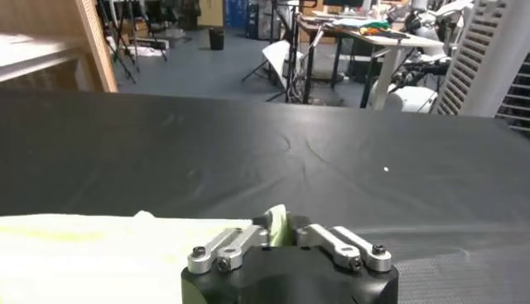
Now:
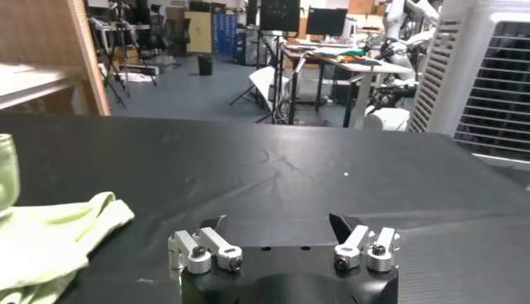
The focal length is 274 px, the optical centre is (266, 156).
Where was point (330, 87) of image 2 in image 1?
[347, 64]
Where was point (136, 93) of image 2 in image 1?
[145, 68]
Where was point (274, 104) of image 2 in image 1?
[288, 81]
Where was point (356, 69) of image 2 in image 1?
[382, 43]
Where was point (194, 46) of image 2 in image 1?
[205, 19]
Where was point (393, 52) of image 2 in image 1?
[420, 24]
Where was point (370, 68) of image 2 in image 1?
[397, 41]
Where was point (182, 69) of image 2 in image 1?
[193, 43]
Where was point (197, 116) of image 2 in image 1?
[208, 93]
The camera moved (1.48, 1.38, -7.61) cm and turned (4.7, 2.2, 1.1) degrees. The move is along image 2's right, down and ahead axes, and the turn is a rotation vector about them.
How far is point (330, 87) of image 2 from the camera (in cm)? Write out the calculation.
Match in image 1: (347, 64)
Lens distortion: small
With the camera's turn undone = (347, 64) rotated by (-4.7, -2.2, -1.1) degrees = (332, 88)
Disparity in x = 332 - 330 = 2 px, too small to triangulate
Depth: about 393.0 cm
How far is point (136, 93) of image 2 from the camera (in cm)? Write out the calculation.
Match in image 1: (145, 68)
Lens distortion: small
With the camera's turn undone = (145, 68) rotated by (-4.7, -2.2, -1.1) degrees = (134, 93)
Disparity in x = 134 - 136 = -2 px, too small to triangulate
Depth: about 367.5 cm
